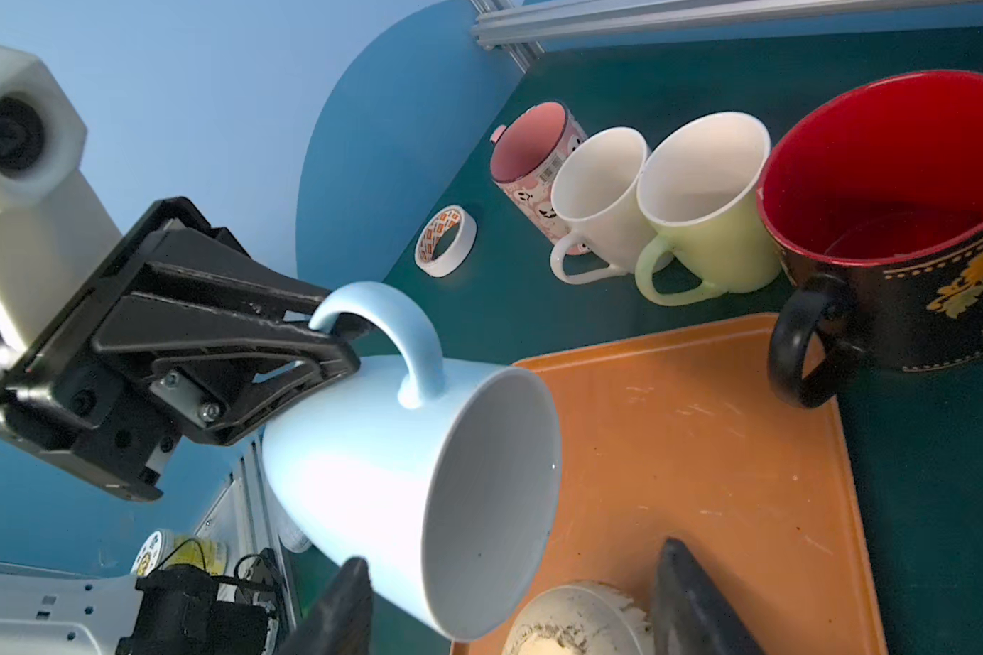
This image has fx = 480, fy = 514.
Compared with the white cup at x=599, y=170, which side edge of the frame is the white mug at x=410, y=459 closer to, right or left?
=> Left.
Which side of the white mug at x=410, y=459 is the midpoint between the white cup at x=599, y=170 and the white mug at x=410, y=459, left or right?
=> Right.
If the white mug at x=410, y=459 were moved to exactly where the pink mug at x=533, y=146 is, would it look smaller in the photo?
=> Yes.
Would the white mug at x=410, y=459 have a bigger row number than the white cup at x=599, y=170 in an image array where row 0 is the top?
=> Yes.
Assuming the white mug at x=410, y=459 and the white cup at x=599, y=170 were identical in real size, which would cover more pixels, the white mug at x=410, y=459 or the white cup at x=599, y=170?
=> The white mug.
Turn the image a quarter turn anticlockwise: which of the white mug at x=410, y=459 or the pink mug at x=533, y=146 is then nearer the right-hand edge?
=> The white mug.
